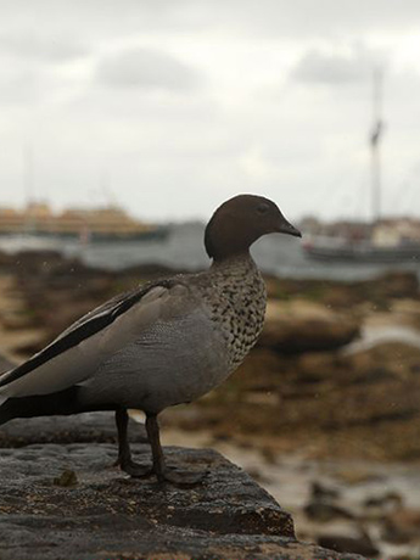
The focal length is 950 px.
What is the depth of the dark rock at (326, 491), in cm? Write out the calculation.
Opposite edges: (309, 492), (340, 493)
True span ≈ 29.4 cm
Apparent span = √((340 - 309)² + (493 - 492)²) = 31 px
Distance = focal length × true span / apparent span = 950 × 29.4 / 31 = 901.0 cm
